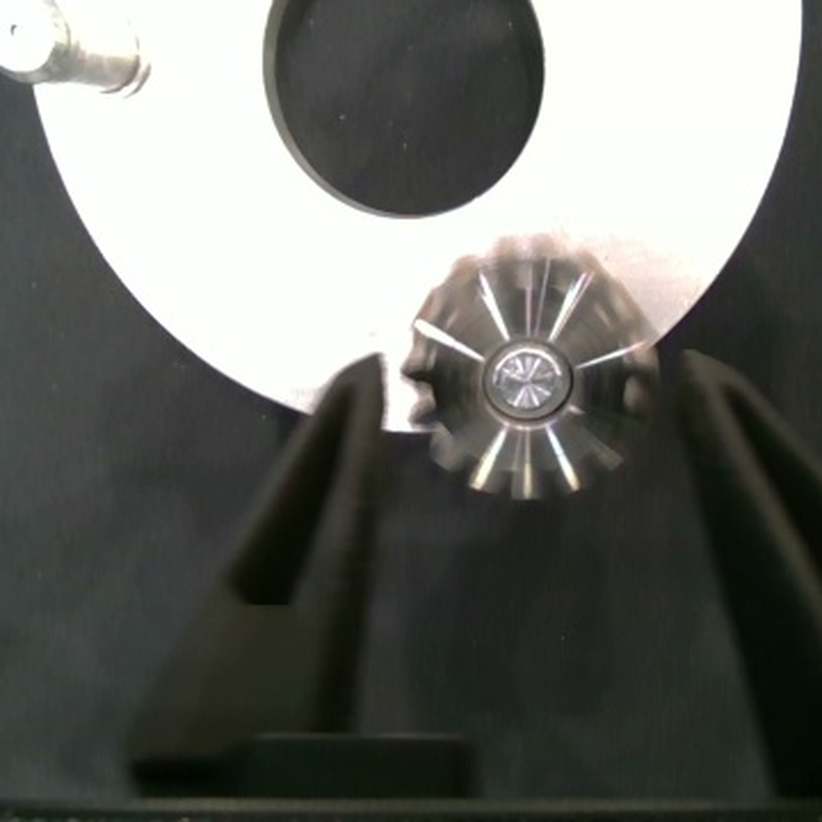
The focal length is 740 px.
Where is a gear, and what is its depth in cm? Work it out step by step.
Location: (526, 382)
Edge pixels: (439, 462), (618, 283)
Size in the image = √((618 - 439)² + (462 - 283)²) = 253 px
Physical size ≈ 4.1 cm
Distance from the camera = focal length × physical size / size in the image = 740 × 4.1 / 253 = 12.0 cm
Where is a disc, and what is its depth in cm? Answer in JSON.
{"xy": [181, 206], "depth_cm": 14.2}
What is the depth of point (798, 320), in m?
0.147
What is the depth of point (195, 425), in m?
0.166
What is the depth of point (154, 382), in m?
0.163
